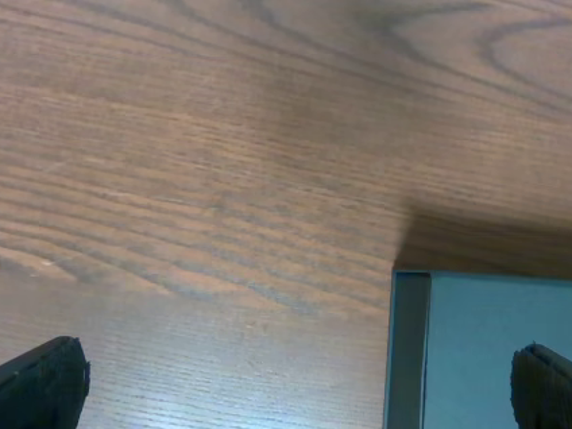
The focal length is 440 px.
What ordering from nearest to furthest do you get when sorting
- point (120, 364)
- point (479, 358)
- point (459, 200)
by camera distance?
point (479, 358) → point (120, 364) → point (459, 200)

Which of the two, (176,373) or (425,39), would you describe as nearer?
(176,373)

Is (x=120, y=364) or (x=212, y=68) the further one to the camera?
(x=212, y=68)

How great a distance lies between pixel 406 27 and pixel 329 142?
123 millimetres

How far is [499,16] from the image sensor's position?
37.4 centimetres

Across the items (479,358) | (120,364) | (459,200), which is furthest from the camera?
(459,200)

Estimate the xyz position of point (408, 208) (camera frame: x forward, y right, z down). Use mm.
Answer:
(350, 98, -5)

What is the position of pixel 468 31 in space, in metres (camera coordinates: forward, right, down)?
(0.371, 0.158, -0.158)

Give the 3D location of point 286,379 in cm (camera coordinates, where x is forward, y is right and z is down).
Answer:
(33.0, 0.1, 12.4)

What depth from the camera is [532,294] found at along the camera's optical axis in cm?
26.2

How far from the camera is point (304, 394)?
0.329 meters

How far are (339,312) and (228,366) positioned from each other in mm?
92

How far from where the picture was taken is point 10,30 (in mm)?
353

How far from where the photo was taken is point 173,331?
1.084ft

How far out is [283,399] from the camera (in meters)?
0.328

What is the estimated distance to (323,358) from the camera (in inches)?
13.10

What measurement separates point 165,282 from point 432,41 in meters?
0.296

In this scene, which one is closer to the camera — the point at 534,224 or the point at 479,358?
the point at 479,358

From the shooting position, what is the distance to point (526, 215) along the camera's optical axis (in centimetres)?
35.4

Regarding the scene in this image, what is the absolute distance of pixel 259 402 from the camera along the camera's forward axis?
0.327m

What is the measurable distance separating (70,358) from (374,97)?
1.046 ft

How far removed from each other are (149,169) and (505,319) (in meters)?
0.272

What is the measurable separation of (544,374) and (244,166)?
11.29 inches
